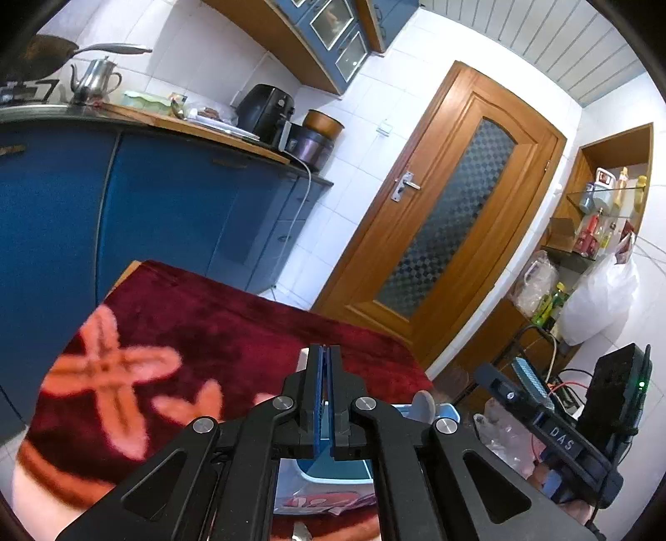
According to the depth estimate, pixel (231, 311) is 0.36 m from the camera.
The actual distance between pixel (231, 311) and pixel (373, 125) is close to 1.39 m.
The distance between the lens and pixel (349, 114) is 1.29 m.
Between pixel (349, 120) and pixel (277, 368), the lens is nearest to pixel (277, 368).
